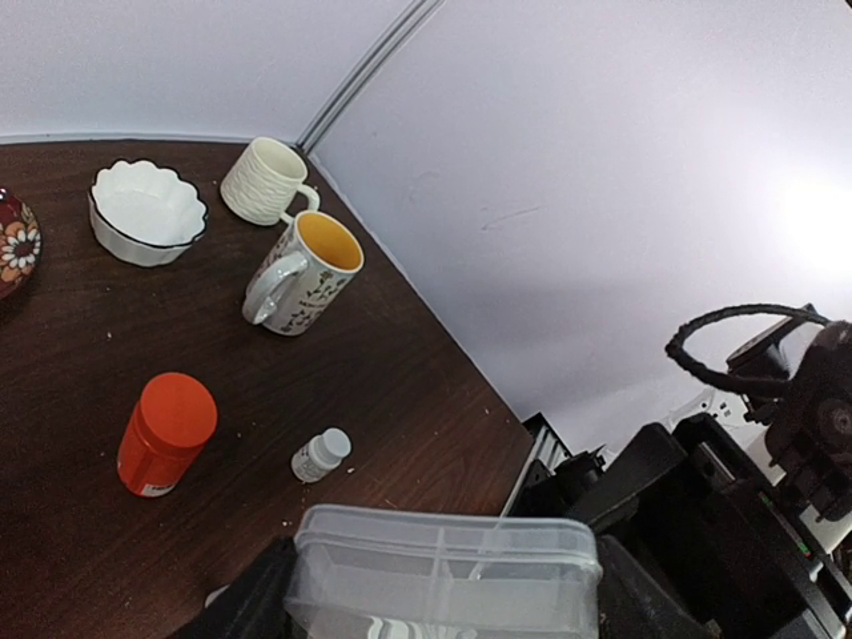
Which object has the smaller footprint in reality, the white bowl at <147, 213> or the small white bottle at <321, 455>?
small white bottle
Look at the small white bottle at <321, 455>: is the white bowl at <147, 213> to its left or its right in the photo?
left
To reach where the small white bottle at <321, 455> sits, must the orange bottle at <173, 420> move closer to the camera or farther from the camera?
farther
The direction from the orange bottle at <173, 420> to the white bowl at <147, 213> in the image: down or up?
up
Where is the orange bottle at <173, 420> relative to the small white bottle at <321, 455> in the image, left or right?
left
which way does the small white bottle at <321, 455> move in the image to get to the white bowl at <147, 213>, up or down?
up
